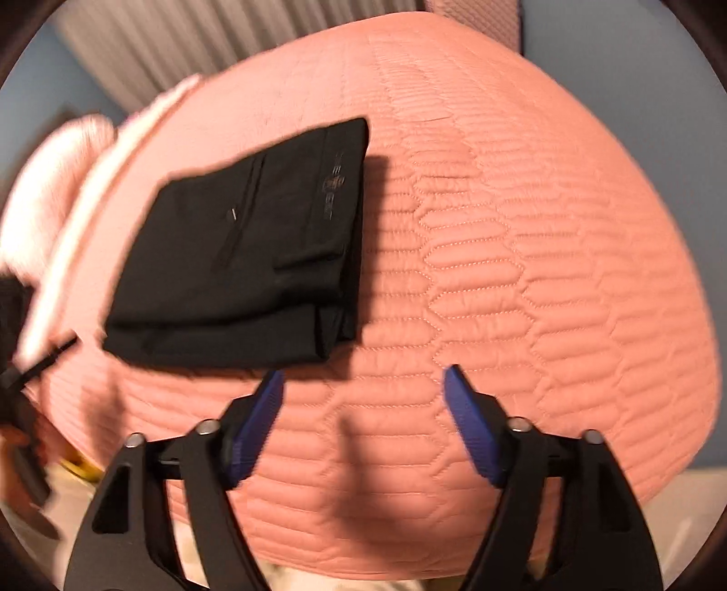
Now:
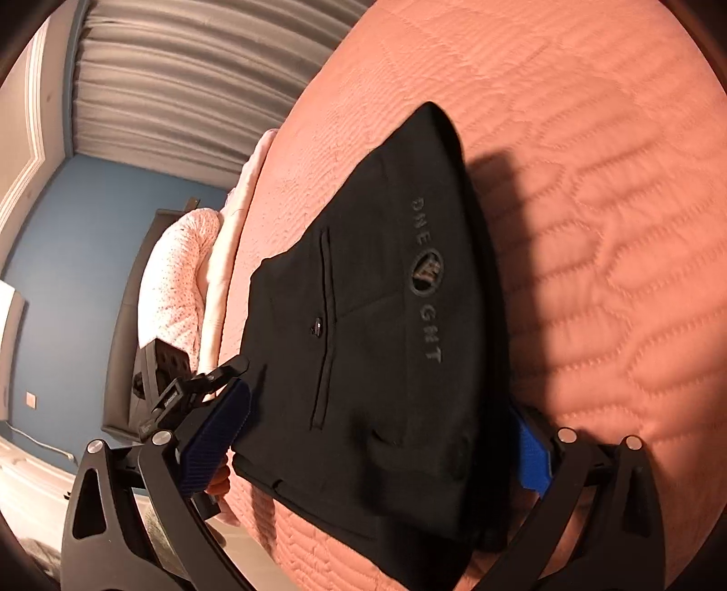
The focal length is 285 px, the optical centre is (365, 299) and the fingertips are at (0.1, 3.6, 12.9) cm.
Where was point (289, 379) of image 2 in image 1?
[192, 248]
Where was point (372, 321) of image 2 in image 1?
[286, 205]
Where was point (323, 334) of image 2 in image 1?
[238, 216]
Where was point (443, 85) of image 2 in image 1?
[371, 111]
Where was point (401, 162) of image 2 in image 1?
[338, 136]
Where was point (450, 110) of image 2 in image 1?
[369, 126]
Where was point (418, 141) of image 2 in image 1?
[352, 131]
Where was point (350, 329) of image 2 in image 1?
[265, 211]
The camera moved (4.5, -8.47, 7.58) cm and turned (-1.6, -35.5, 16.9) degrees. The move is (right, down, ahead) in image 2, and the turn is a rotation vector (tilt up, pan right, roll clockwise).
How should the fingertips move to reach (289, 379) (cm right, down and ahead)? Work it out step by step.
Match in image 1: (192, 248)
Lens distortion: large, but it mostly cancels out here
Corrected for the turn = (192, 248) rotated by (1.6, 35.5, -16.9) degrees = (377, 269)
Shift in y = 269 - 379 = -110 px
Pixels from centre = 269 - 299 = -30 px
Depth = (focal length * move down - pixels from centre * move ahead) / shift = (285 * (-8.47) - (-30) * 7.58) / (-110) = (-2413.95 - (-227.4)) / (-110) = -2186.55 / (-110) = 19.9 cm
Right of the camera ~ -5.6 cm
Down from the camera ~ 5.9 cm
From the fingertips = (right, down, depth) - fingertips = (-5.6, 5.9, 19.9) - (0.1, 3.6, 12.9) = (-5.7, 2.3, 7.0) cm
Between the fingers? no
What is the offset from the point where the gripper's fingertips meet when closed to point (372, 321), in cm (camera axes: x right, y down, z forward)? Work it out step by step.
Match in image 1: (286, 205)
Lens distortion: small
Corrected for the turn = (286, 205) rotated by (1.6, 35.5, -16.9) degrees = (440, 197)
Shift in y = 197 - 321 = -124 px
Pixels from centre = 197 - 299 = -102 px
Depth = (focal length * move down - pixels from centre * move ahead) / shift = (285 * (-8.47) - (-102) * 7.58) / (-124) = (-2413.95 - (-773.16)) / (-124) = -1640.79 / (-124) = 13.2 cm
Right of the camera = (x - centre x) * depth / focal length = (372 - 365) * 13.2 / 285 = 0.3 cm
Down from the camera = (y - centre y) * depth / focal length = (321 - 299) * 13.2 / 285 = 1.0 cm
From the fingertips = (right, down, depth) - fingertips = (0.3, 1.0, 13.2) - (0.1, 3.6, 12.9) = (0.2, -2.6, 0.3) cm
Between the fingers? no
